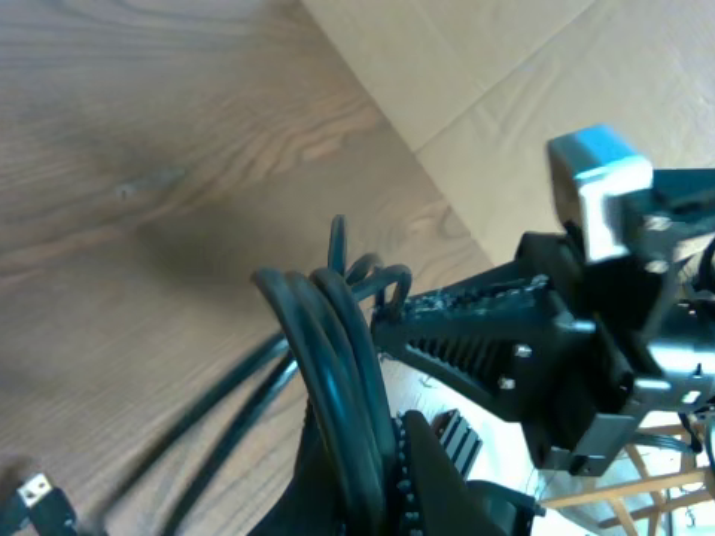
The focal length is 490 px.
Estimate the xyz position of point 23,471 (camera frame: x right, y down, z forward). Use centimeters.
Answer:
(-23.4, 14.2, 34.5)

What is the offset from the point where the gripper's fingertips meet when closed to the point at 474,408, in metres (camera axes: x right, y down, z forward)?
(0.166, 0.170, 0.598)

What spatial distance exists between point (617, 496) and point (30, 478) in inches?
81.05

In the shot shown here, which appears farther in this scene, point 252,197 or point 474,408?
point 474,408

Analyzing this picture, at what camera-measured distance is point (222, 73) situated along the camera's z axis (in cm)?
67.3

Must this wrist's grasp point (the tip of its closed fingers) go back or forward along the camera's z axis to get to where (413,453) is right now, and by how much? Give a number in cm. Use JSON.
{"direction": "back", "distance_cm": 2.0}

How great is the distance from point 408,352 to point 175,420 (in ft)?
0.958

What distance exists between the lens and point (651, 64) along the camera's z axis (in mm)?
688

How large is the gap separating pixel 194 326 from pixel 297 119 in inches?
15.25

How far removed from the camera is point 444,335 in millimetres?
209

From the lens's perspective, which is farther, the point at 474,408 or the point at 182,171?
the point at 474,408

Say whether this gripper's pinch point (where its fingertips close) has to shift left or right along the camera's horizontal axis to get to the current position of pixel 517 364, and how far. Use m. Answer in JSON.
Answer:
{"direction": "right", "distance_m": 0.065}

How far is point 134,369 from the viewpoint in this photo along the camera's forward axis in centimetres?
42.2

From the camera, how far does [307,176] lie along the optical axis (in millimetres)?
689

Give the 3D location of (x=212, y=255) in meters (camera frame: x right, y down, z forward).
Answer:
(-0.155, -0.014, 0.527)

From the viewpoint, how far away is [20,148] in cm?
44.7

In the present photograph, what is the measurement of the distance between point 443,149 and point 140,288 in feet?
2.021

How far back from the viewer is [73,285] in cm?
42.3

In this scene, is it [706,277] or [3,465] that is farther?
[3,465]

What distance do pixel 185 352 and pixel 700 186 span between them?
0.421 metres

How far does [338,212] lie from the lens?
2.286 feet

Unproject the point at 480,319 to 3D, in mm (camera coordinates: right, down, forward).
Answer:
(52, 22, 204)

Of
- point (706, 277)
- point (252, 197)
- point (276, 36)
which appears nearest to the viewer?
point (706, 277)

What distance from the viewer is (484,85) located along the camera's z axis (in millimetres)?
816

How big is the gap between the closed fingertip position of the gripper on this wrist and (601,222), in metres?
0.128

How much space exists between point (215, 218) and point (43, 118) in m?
0.184

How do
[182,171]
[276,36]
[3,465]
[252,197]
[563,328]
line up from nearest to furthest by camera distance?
[563,328]
[3,465]
[182,171]
[252,197]
[276,36]
